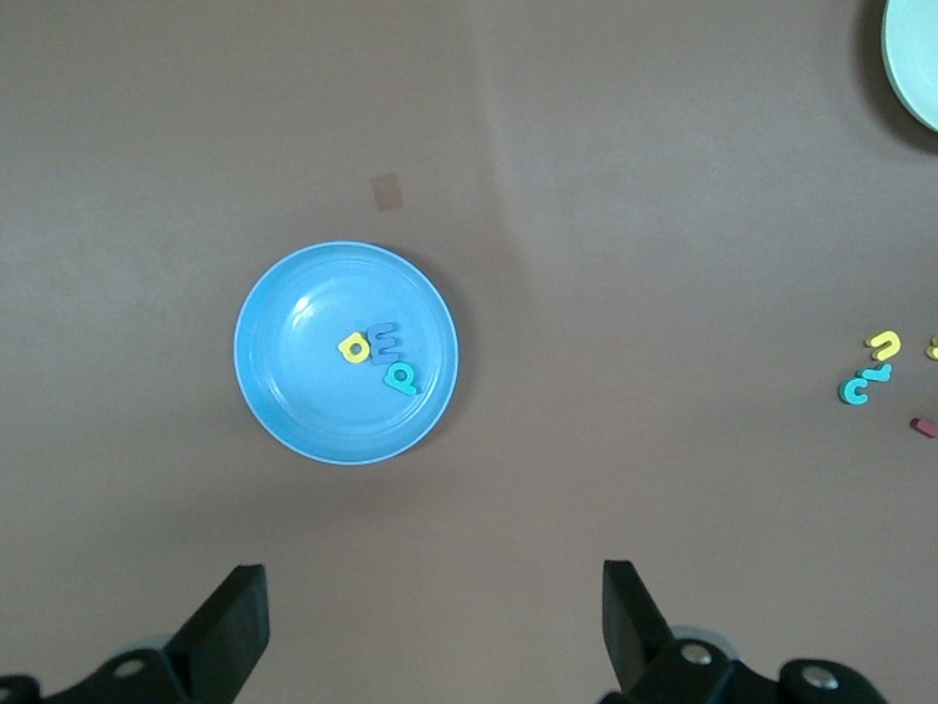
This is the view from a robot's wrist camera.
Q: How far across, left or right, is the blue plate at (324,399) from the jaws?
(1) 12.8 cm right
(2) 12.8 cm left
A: 2
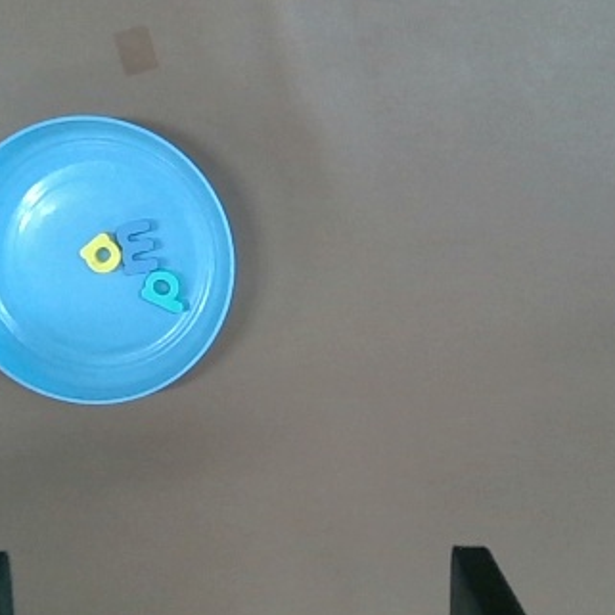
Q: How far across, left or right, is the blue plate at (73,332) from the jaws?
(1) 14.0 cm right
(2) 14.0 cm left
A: 2
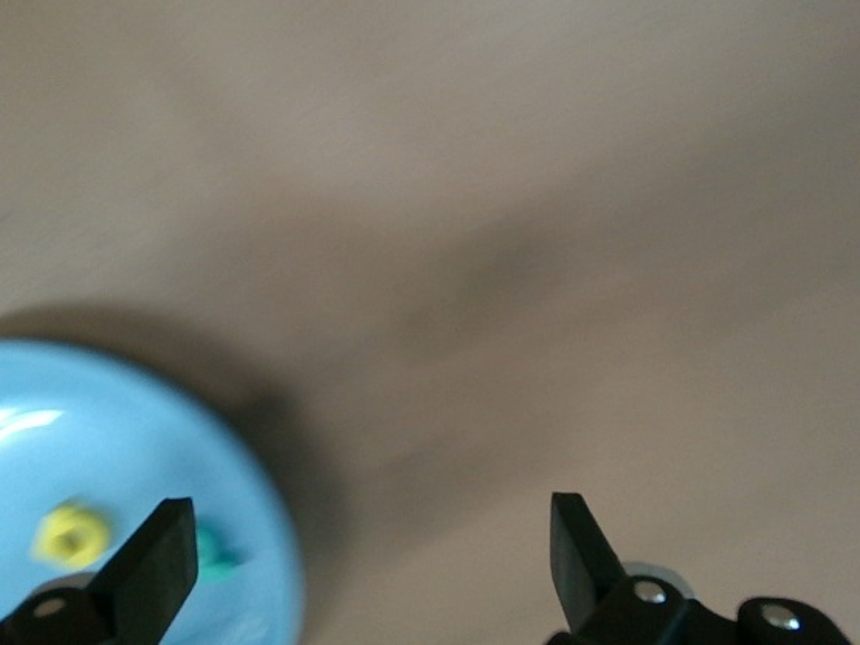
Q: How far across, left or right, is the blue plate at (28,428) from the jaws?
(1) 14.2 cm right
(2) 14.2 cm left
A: 2
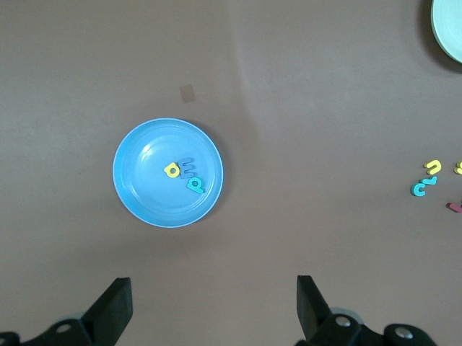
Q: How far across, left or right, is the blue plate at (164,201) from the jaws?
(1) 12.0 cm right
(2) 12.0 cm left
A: 2
